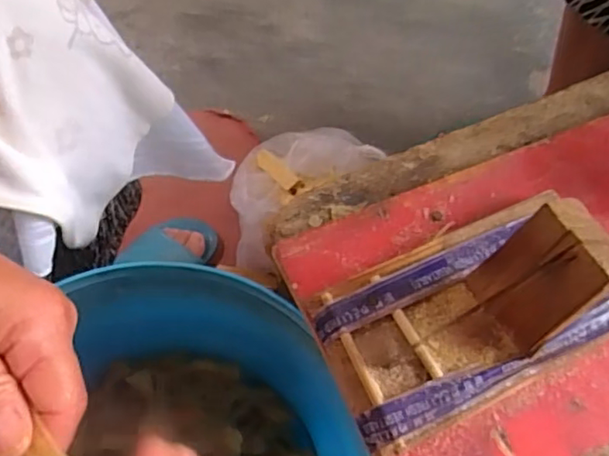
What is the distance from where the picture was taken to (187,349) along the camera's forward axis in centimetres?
56.3

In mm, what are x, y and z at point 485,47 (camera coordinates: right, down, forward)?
(306, -306, 1019)

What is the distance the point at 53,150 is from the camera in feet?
1.324

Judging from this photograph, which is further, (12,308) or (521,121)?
(521,121)

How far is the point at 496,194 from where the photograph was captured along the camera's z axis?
364 millimetres

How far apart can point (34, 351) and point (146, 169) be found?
32.0 centimetres

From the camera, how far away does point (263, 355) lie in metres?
0.536

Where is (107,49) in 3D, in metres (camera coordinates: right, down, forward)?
(-0.142, -0.129, 0.425)

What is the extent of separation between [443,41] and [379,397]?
2.833 ft

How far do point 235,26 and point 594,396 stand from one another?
0.836 meters

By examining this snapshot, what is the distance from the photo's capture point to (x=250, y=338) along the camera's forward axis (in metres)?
0.498

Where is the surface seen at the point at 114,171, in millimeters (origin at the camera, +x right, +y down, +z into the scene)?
(-152, -45, 469)

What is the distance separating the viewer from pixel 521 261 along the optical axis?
279 mm

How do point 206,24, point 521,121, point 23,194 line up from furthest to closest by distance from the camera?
point 206,24
point 521,121
point 23,194

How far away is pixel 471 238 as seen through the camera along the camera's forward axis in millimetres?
327

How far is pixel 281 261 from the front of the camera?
1.089ft

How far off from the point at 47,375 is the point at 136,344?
1.021ft

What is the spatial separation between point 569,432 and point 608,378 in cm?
4.0

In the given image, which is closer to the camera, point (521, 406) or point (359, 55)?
point (521, 406)

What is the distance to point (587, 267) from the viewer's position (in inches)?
10.04

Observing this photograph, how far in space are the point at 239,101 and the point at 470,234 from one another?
0.648m

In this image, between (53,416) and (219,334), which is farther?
(219,334)

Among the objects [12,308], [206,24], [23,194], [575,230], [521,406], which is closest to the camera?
[12,308]
